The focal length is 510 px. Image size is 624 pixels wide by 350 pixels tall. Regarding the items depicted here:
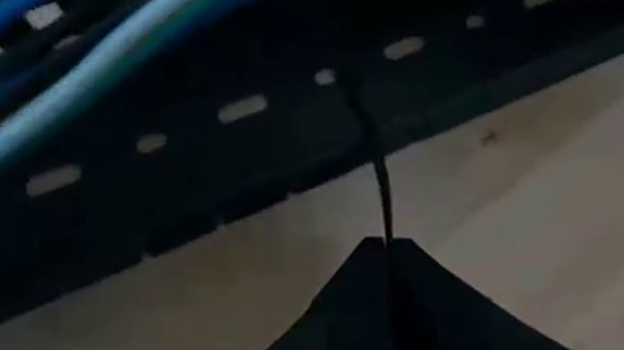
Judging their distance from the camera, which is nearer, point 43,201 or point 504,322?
point 504,322

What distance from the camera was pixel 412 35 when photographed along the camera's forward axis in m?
0.147

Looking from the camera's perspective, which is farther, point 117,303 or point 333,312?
point 117,303

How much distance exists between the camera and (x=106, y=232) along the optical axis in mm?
128

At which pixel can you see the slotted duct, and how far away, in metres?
[214, 122], 0.133 metres

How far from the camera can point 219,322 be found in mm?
134

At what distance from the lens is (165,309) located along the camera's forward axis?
0.435 feet

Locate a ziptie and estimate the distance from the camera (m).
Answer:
[385, 201], 0.143 m

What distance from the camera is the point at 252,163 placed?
13.5 centimetres

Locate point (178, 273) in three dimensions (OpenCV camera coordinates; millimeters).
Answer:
(-34, 25, 134)

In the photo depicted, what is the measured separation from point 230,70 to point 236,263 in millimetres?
51

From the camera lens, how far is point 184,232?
0.437 feet

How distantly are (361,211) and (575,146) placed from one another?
7.4cm

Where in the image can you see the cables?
(144, 24)

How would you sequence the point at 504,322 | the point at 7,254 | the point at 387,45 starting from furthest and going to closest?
the point at 387,45
the point at 7,254
the point at 504,322

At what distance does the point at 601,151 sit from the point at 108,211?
0.147m

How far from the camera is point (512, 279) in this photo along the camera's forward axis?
14.9cm

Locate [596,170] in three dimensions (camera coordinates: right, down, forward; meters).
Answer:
(0.091, -0.002, 0.158)

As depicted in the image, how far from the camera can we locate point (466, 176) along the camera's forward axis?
15.1 centimetres

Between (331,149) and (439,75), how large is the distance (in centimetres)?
4.0
